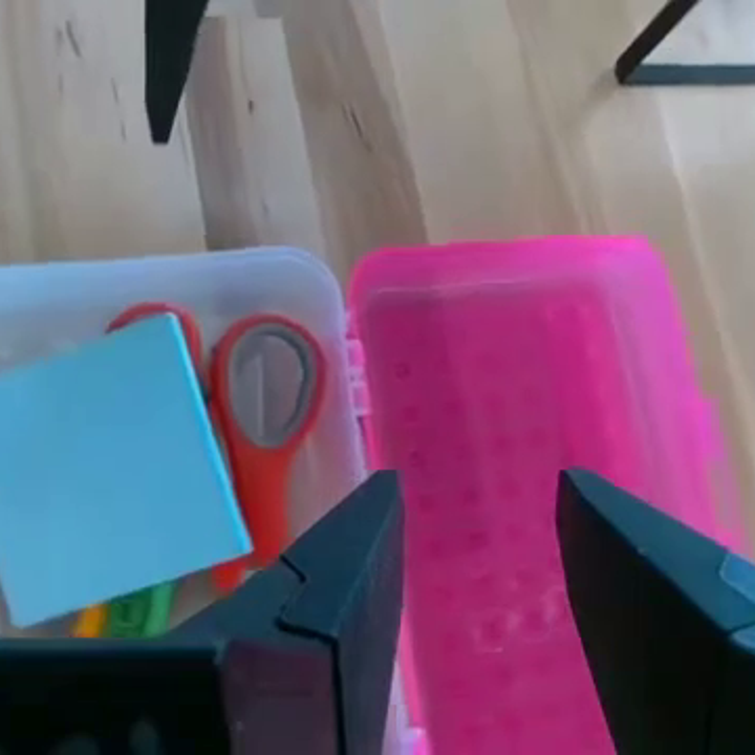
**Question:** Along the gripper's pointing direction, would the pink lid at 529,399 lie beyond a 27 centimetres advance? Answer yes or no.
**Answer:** No

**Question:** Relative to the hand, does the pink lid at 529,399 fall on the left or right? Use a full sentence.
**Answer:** The pink lid at 529,399 is positioned to the gripper's right.

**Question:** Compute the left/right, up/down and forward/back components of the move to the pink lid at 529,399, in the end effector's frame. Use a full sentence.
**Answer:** The gripper should go 3.2 centimetres right, 5.0 centimetres down and 16.5 centimetres forward.

